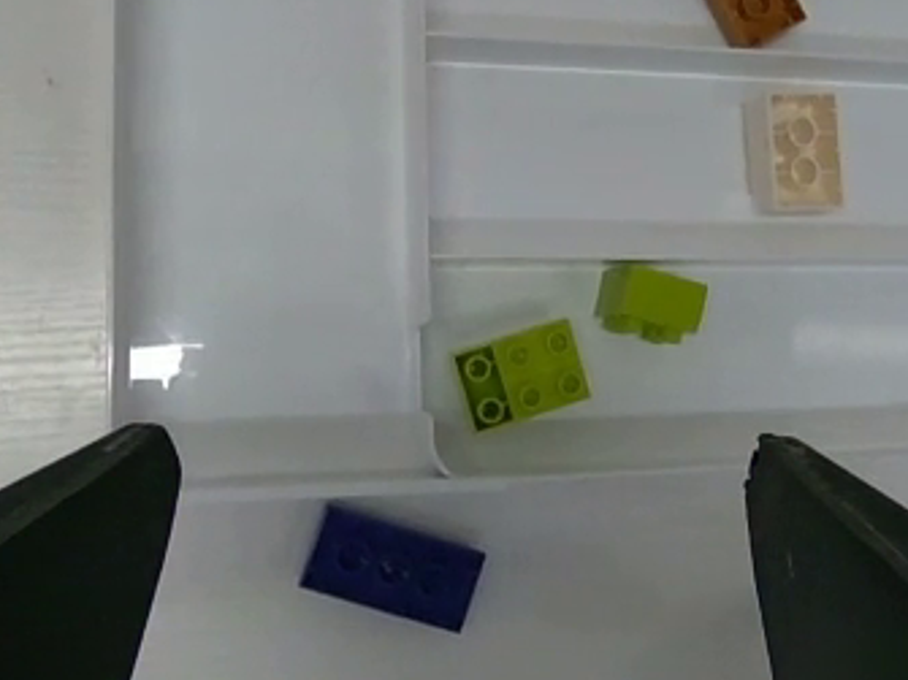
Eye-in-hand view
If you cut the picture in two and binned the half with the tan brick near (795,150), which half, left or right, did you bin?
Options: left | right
right
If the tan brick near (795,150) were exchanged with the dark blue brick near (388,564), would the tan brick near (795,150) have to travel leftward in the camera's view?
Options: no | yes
yes
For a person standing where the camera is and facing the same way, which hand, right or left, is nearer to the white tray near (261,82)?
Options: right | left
left
